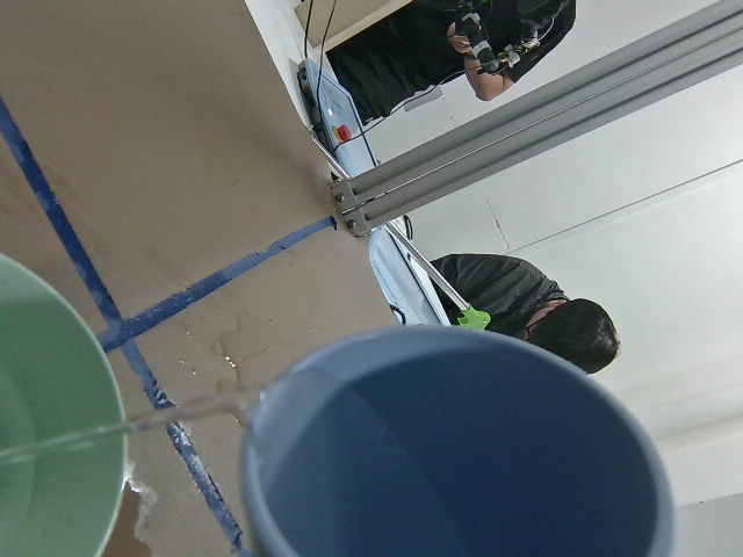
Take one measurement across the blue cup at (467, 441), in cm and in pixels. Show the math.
Physical size ~ 12.0 cm
Edge pixels: (245, 441), (649, 441)
Size in pixels = 649 - 245 = 404 px
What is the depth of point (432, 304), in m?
1.15
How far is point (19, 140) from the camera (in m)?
0.25
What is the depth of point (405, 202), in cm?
59.5
